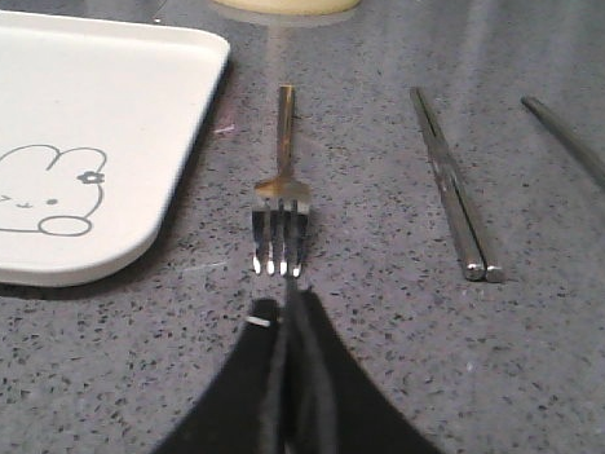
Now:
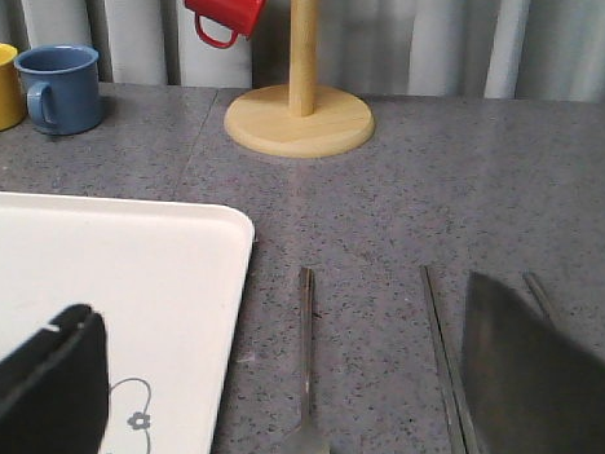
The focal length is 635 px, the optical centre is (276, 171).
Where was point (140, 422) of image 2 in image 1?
[92, 178]
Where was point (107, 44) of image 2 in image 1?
out of view
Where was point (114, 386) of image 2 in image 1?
[64, 152]
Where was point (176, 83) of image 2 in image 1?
out of view
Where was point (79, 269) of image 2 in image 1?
[31, 71]
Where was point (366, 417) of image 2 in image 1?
[350, 188]
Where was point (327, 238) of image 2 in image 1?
[309, 67]
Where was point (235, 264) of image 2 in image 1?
[208, 76]
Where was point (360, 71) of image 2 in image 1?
out of view
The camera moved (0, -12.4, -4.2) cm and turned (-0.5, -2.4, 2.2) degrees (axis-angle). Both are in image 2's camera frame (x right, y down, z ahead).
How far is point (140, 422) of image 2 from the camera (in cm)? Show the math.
Same point in image 1: (92, 178)
Lens distortion: small
Corrected for the turn = (92, 178) rotated by (0.5, 2.4, -2.2) degrees = (121, 179)
Shift in y = 179 - 422 = -243 px
Pixels from centre = 179 - 171 = 8 px
Depth = (focal length * move down - pixels from centre * move ahead) / shift = (635 * (-12.4) - 8 * (-4.2)) / (-243) = (-7874 - (-33.6)) / (-243) = -7840.4 / (-243) = 32.3 cm
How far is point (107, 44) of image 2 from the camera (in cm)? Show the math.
Same point in image 1: out of view, so can't triangulate
Estimated depth: about 73.2 cm
